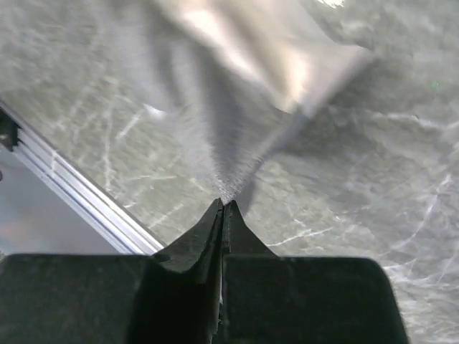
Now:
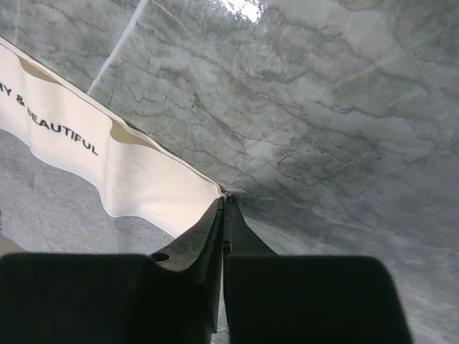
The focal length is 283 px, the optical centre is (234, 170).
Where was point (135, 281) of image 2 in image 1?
on the gripper
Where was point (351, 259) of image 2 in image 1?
on the gripper
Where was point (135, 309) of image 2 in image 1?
on the gripper
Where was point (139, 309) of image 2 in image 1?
on the gripper
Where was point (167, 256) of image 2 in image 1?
on the gripper
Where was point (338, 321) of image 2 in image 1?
on the gripper
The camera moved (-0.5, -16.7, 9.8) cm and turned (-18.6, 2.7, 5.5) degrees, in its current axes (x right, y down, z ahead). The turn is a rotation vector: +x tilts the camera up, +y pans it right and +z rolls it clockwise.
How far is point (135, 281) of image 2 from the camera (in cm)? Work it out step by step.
Same point in image 1: it moves with the camera, so can't triangulate
Estimated depth ≈ 3.2 cm
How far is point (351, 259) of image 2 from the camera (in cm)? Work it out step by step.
Same point in image 1: it moves with the camera, so can't triangulate
Estimated depth ≈ 3.4 cm
